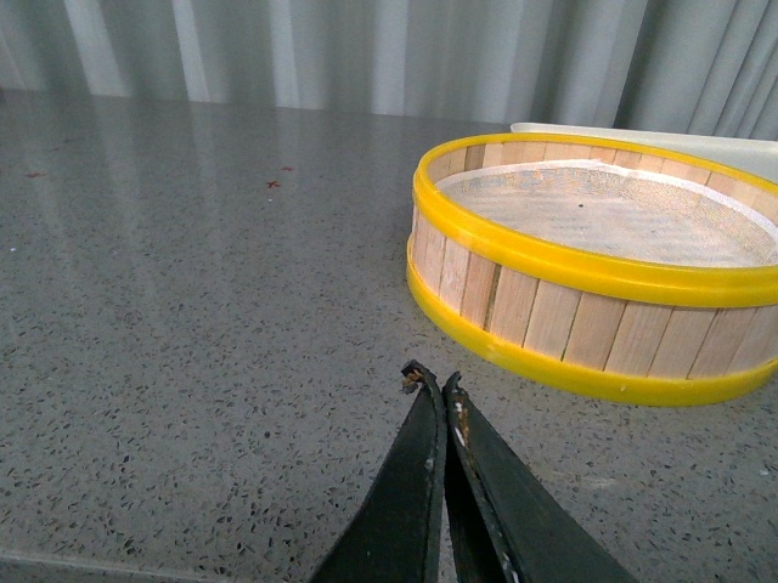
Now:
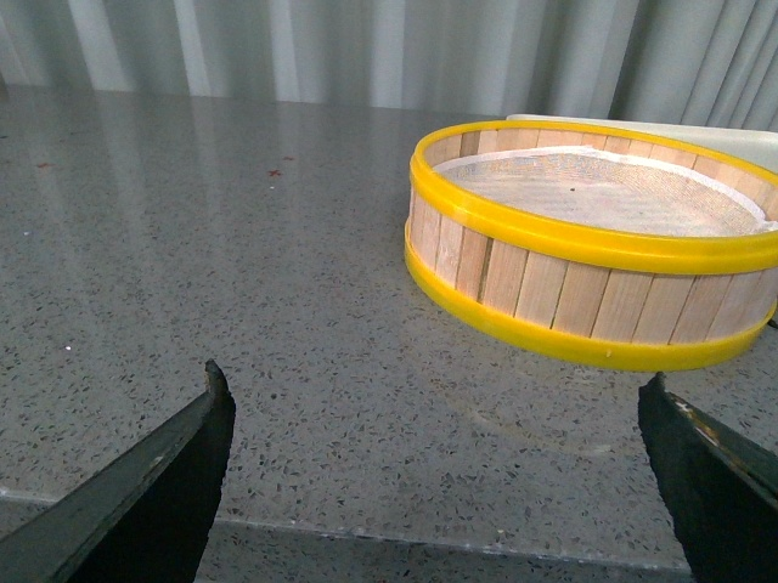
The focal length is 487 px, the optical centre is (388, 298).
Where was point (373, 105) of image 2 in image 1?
[375, 112]
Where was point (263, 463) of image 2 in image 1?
[254, 513]
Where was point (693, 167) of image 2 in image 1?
[706, 183]
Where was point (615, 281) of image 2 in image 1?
[632, 313]
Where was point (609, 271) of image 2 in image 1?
[625, 303]
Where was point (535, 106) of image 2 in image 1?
[539, 112]
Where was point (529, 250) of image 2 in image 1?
[539, 279]
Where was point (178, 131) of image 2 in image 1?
[175, 139]
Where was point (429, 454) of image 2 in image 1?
hidden
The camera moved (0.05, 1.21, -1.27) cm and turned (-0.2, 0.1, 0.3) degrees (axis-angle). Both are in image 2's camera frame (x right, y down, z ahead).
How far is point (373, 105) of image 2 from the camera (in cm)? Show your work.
Match in image 1: (375, 112)
Lens distortion: small
With the camera's turn undone = (375, 112) rotated by (0.2, -0.1, -0.3) degrees = (373, 110)
Disparity in y = 110 - 105 = 5 px, too small to triangulate
Depth by eye ≈ 74.2 cm
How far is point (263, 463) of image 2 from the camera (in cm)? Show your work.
Match in image 1: (254, 513)
Lens distortion: small
With the camera's turn undone = (254, 513) rotated by (0.2, -0.1, -0.3) degrees = (254, 512)
Disparity in y = 512 - 463 = 49 px
Pixels from centre = 512 - 298 = 214 px
Depth = (focal length · move down - pixels from centre · move ahead) / disparity = (487 · 1.21 - 214 · (-1.27)) / 49 = (589.27 - (-271.78)) / 49 = 861.05 / 49 = 17.6 cm
